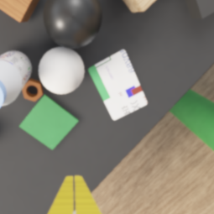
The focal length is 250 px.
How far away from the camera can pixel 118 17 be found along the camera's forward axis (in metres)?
0.33

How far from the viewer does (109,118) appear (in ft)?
1.23

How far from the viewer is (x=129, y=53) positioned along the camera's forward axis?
0.35 m

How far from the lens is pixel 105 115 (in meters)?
0.37
